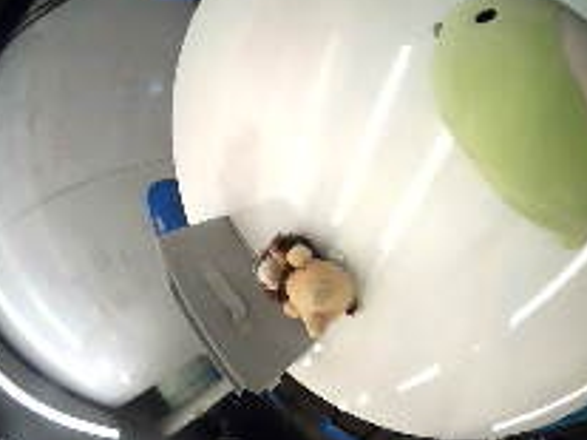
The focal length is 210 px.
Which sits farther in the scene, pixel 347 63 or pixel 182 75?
pixel 182 75

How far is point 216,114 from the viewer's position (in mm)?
399

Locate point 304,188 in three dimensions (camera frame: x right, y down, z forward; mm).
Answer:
(14, -40, 275)

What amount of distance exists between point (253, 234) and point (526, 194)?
394mm

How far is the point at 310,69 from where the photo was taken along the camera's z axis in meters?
0.216

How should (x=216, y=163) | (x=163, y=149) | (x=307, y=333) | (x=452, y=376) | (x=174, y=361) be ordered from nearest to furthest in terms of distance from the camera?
(x=452, y=376), (x=307, y=333), (x=216, y=163), (x=163, y=149), (x=174, y=361)

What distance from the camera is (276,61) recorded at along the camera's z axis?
250 millimetres

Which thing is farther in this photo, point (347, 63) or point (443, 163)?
point (347, 63)

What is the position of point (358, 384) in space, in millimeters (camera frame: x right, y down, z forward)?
(110, 309, 319)

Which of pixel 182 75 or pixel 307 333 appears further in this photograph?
pixel 182 75

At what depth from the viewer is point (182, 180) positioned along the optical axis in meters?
0.674

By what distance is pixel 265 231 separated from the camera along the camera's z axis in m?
0.374

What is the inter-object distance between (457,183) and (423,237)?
0.059m

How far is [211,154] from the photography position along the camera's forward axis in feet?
1.505

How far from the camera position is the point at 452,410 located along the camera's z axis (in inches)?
6.95

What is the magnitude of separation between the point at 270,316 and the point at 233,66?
1.409 feet

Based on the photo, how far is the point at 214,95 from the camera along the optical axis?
0.390 meters

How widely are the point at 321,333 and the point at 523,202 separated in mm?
226

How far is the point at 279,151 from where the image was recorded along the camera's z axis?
292 mm

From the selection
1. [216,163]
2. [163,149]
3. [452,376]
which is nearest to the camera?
[452,376]

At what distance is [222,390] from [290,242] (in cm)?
621.6

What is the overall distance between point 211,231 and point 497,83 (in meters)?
0.454

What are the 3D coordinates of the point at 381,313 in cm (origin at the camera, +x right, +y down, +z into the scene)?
(10.7, 11.7, 23.5)
